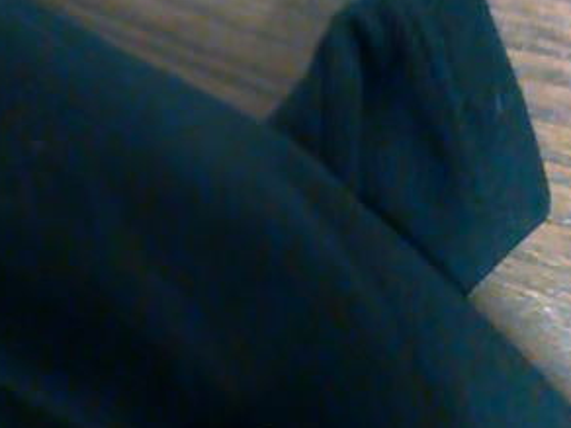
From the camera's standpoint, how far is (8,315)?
0.118m

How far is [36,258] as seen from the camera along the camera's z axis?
0.386 feet

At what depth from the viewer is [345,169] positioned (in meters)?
0.115

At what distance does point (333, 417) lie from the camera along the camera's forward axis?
11.2 centimetres

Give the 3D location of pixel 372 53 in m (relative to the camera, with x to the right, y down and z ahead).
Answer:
(0.015, -0.028, 0.116)

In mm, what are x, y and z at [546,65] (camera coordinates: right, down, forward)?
(45, -26, 121)

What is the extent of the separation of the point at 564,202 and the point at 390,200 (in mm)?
30

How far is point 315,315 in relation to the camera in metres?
0.112

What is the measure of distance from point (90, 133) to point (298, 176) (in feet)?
0.131

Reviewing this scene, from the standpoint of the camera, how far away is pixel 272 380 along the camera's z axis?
113 mm

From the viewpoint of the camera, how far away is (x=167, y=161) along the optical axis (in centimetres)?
11.6

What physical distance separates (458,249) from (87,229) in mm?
67

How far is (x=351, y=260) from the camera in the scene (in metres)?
0.112

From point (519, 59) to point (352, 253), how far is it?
4.6 cm

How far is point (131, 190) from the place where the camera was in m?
0.116

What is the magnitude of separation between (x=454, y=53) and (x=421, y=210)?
28mm

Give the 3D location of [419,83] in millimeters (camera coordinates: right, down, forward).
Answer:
(23, -23, 116)
